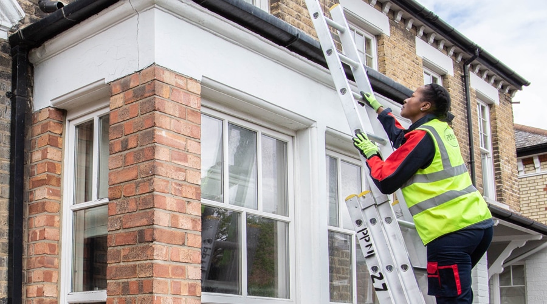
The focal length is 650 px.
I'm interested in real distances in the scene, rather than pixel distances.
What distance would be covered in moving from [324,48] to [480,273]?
5323 mm

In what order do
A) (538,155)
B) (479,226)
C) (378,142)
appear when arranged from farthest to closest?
(538,155), (378,142), (479,226)

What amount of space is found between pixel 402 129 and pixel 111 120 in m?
1.89

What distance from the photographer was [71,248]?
456 cm

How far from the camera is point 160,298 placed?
3725 millimetres

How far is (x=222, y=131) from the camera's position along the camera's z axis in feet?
15.8

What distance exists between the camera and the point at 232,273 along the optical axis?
4.64 metres

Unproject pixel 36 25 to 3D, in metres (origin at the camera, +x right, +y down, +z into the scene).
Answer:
(-1.67, -0.89, 4.59)

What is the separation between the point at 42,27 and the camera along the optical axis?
4559 mm

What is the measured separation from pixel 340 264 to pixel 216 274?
156 cm

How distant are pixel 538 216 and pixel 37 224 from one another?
13.6m

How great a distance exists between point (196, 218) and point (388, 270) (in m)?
1.23

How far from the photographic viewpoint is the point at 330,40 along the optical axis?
4.59 meters

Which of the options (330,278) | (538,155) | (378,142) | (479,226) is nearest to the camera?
(479,226)

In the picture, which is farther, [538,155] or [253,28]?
[538,155]

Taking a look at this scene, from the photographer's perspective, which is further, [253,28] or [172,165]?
[253,28]

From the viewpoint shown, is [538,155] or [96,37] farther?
[538,155]

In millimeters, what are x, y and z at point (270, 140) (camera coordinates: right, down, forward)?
(-27, -91, 5293)

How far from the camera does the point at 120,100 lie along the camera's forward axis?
423 centimetres

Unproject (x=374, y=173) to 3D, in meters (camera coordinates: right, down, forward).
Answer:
(0.58, 0.12, 3.71)

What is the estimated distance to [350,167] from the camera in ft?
20.3

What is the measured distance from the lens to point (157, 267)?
3.75 m

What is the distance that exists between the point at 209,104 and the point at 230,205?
749 mm
